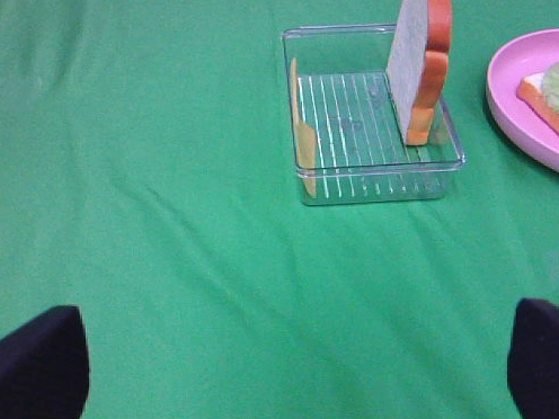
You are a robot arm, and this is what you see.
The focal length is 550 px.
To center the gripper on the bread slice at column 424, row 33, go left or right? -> Right
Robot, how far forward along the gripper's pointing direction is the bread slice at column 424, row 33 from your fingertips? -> Roughly 34.6 cm
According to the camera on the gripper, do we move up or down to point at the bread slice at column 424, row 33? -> Up
